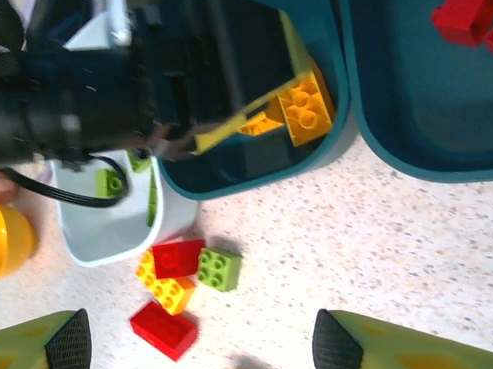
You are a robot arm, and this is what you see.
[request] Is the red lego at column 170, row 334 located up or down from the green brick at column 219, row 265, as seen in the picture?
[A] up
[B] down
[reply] B
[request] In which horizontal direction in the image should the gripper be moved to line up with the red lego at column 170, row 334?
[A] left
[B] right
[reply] A
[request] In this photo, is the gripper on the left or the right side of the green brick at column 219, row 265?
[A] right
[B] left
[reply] B
